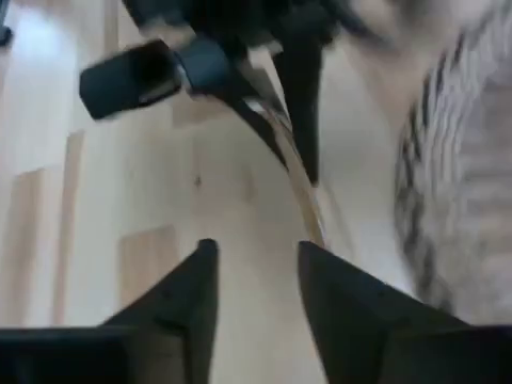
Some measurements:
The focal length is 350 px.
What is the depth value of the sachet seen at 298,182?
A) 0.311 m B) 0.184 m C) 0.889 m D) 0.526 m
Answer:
B) 0.184 m
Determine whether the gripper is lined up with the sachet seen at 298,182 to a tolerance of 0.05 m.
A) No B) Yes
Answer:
B) Yes
